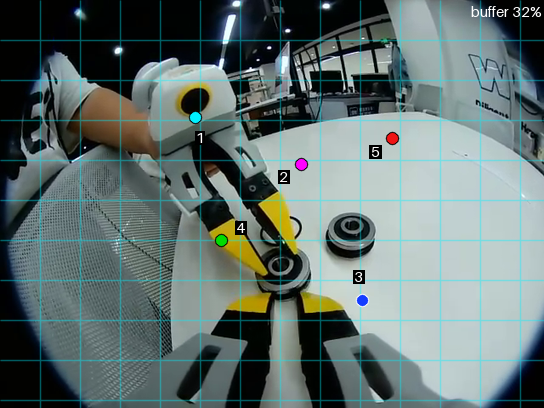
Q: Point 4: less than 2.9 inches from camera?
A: no
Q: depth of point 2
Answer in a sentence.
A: In this image, the depth of point 2 is roughly 12.4 inches.
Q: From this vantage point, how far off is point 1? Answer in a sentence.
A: The camera sees point 1 at a depth of 4.5 inches.
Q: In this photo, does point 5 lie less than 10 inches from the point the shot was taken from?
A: no
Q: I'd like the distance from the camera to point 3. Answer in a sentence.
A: From the viewpoint of this photo, point 3 is 4.2 inches away.
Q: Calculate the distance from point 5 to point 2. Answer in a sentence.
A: Point 5 and point 2 are 10.3 inches apart.
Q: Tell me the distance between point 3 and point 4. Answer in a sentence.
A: The segment joining point 3 and point 4 has a length of 4.3 inches.
